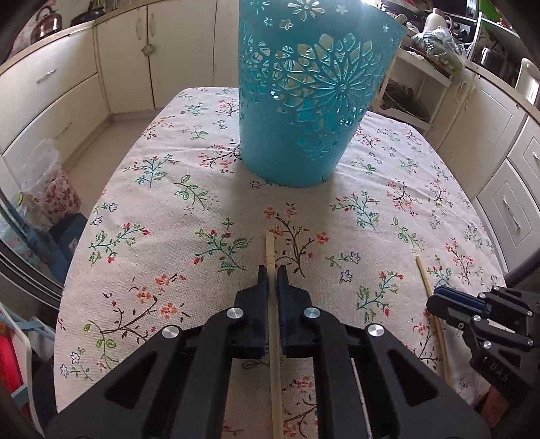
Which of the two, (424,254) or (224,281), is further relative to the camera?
(424,254)

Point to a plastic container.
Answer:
[51, 189]

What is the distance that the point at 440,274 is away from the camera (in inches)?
5.70

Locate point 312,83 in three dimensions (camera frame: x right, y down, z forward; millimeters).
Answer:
(26, -81, 102)

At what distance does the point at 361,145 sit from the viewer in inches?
9.99

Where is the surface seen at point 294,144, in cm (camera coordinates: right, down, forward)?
(1.9, -5.5, 14.5)

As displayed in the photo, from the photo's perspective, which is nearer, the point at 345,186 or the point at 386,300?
the point at 386,300

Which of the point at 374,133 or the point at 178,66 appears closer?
the point at 374,133

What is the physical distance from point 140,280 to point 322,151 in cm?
16.1

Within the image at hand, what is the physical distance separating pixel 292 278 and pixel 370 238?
79 mm

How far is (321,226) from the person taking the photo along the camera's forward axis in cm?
16.3

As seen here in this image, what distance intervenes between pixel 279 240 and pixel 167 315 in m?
0.09

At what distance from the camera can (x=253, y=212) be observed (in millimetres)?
162

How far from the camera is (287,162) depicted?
0.16 meters

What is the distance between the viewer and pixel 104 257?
0.380 ft

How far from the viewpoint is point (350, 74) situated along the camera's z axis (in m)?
0.09

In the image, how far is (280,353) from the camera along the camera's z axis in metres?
0.10

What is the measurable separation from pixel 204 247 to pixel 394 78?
1163mm

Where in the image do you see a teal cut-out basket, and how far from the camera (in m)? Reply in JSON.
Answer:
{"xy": [303, 101], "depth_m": 0.114}
